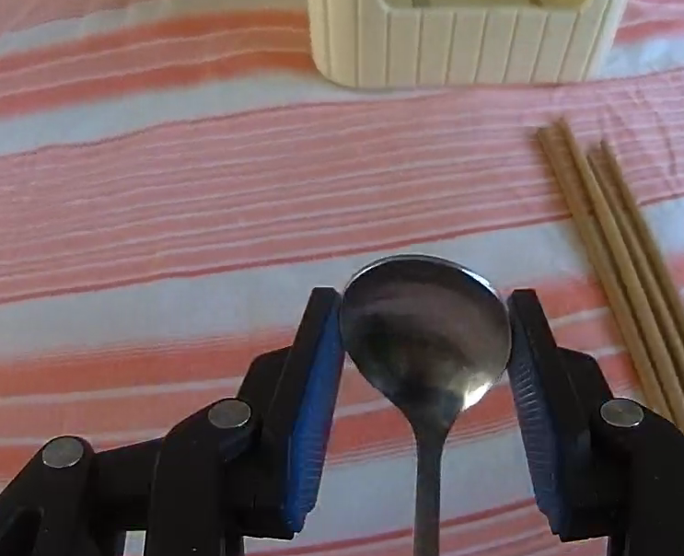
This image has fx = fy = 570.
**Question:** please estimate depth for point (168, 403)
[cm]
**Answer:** approximately 20 cm

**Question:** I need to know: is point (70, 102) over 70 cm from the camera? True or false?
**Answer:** false

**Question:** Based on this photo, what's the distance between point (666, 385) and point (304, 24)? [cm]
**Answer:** approximately 26 cm

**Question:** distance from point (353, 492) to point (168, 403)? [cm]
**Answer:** approximately 7 cm

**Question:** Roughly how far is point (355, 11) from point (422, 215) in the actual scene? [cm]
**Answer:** approximately 9 cm

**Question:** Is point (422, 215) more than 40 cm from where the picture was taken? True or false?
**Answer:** false

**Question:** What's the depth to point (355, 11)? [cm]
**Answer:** approximately 23 cm

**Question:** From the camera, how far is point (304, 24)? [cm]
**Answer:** approximately 29 cm

